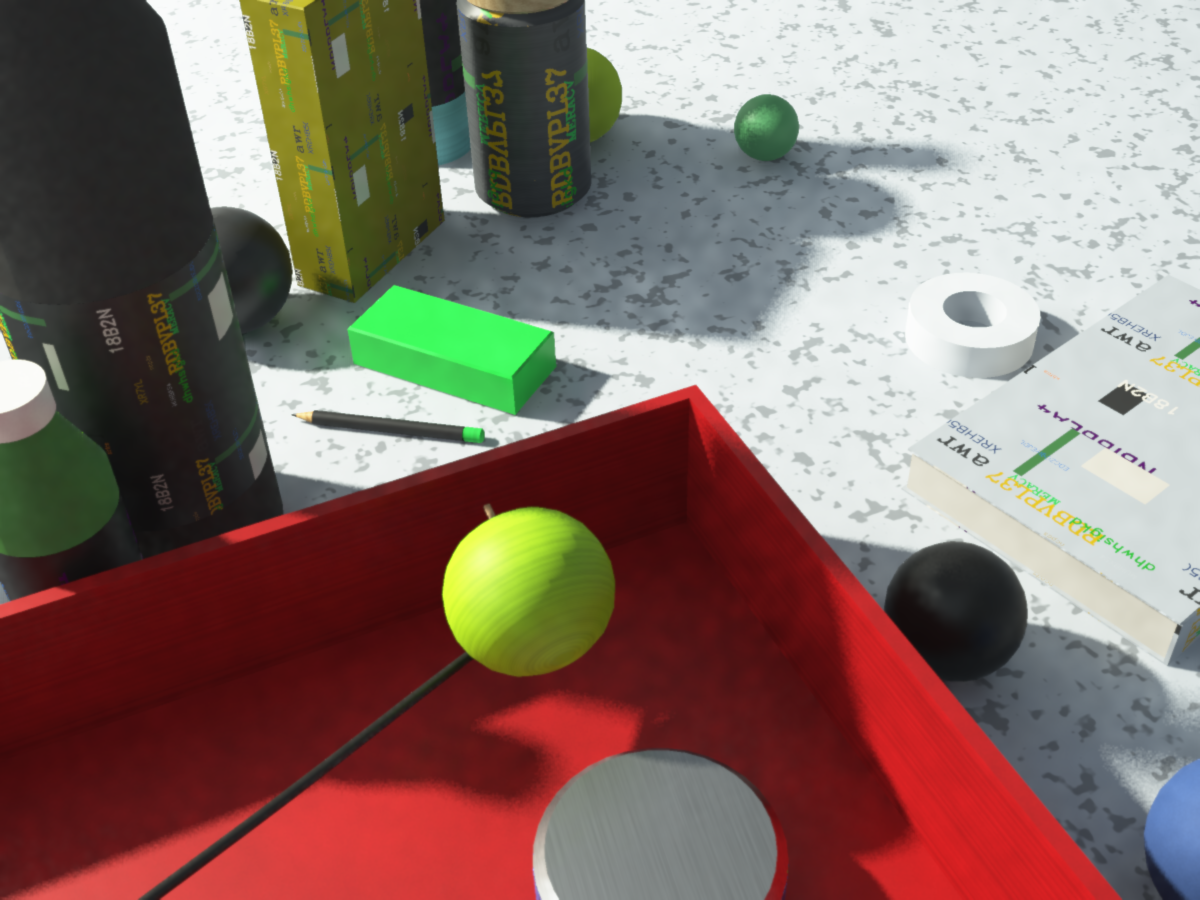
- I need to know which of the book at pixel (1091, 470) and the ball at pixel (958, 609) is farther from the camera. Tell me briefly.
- Looks like the book.
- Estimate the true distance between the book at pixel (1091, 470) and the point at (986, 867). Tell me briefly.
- Roughly 21.8 cm.
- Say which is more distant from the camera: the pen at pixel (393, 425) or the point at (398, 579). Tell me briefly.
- That would be the pen at pixel (393, 425).
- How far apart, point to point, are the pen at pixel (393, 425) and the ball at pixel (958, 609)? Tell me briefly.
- The distance is about 28.9 cm.
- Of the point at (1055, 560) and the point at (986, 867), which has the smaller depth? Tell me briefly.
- the point at (986, 867)
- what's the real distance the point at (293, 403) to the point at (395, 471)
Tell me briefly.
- The distance is about 7.7 cm.
